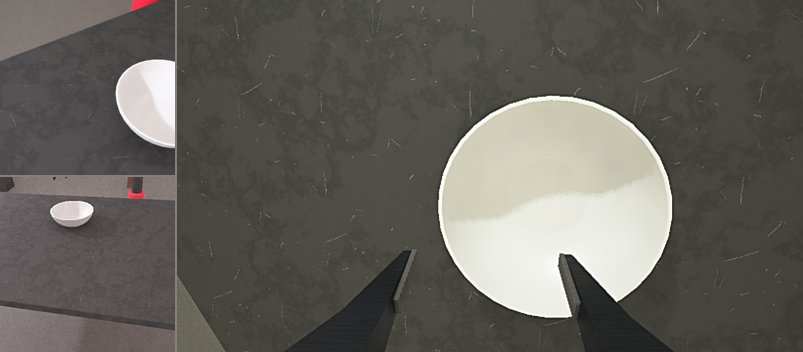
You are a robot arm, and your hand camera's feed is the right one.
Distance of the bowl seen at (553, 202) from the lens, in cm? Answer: 32.9 centimetres
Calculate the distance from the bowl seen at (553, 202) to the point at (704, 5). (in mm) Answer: 225 millimetres
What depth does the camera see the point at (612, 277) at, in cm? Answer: 29.2 centimetres
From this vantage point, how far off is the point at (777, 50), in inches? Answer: 11.0 inches
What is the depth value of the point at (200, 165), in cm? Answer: 39.3 centimetres
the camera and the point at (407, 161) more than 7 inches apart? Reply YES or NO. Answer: YES
